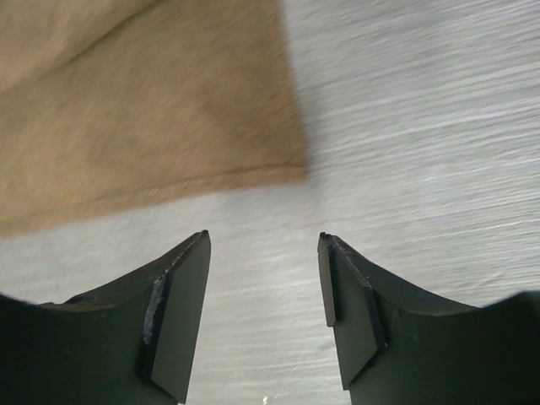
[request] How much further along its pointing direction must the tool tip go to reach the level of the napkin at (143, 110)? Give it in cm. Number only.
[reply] 8
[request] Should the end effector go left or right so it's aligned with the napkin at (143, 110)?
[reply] left
